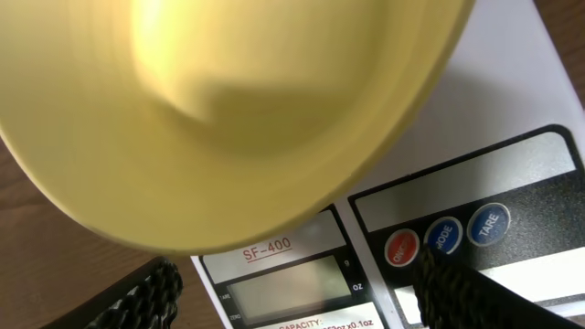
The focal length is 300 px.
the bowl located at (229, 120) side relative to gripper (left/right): Left
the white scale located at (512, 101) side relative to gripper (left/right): Right
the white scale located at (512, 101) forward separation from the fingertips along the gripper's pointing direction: 1.8cm
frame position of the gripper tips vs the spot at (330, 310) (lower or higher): Higher
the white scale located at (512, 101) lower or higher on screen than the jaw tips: Higher
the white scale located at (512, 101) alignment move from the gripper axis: 6.7cm right and 5.0cm up
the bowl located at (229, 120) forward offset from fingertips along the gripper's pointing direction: 3.0cm
